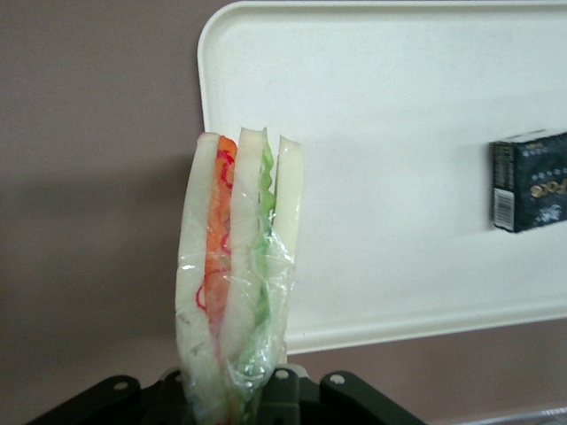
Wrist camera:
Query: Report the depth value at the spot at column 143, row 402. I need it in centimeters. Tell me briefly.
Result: Looking through the camera, the spot at column 143, row 402 is about 10.3 centimeters away.
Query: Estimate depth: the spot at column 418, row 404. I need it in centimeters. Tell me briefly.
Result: The distance from the camera to the spot at column 418, row 404 is 34.2 centimeters.
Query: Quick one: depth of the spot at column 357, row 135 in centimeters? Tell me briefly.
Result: Looking through the camera, the spot at column 357, row 135 is about 26.1 centimeters away.
